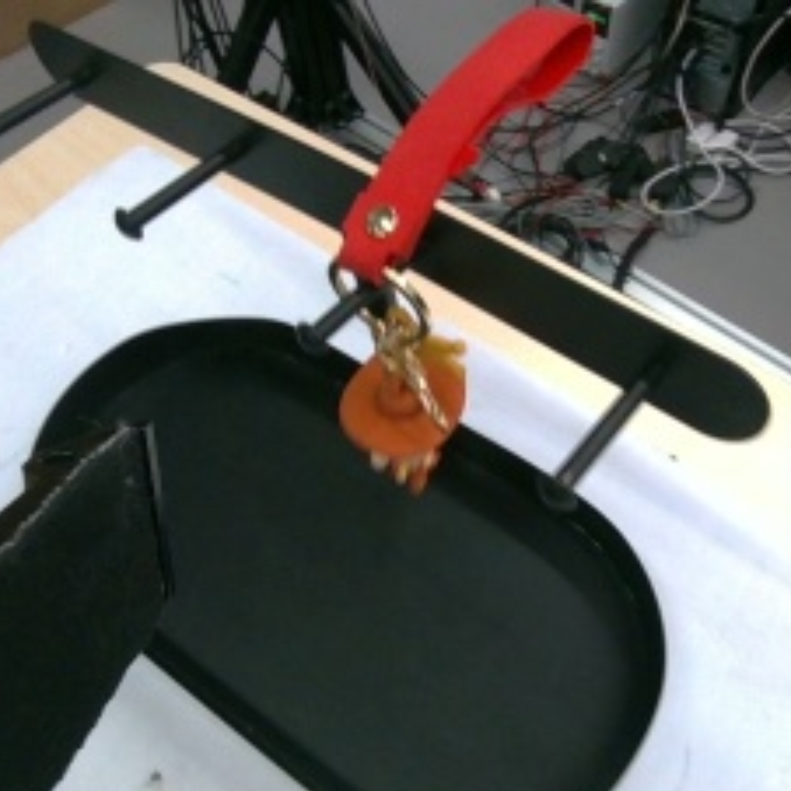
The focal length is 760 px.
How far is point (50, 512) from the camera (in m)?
0.070
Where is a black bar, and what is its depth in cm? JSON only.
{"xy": [131, 218], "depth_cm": 19.4}
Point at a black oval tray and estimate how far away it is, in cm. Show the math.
Position in the image: (411, 635)
Edge pixels: (68, 394), (624, 765)
Apparent size = sqrt((624 - 68)^2 + (765 - 394)^2) = 668 px
Actual size: about 29.3 cm
Distance = focal length * actual size / apparent size = 760 * 29.3 / 668 = 33.3 cm
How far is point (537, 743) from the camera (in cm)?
29.2
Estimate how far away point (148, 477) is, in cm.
8.9
